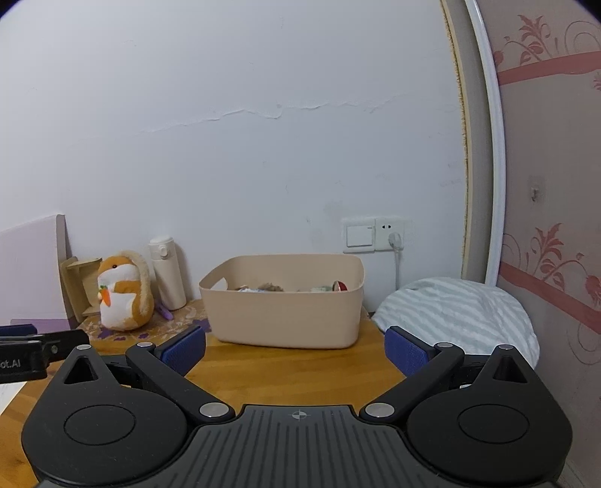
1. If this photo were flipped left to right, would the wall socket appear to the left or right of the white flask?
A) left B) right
A
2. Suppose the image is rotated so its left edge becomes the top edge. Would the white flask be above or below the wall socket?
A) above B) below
A
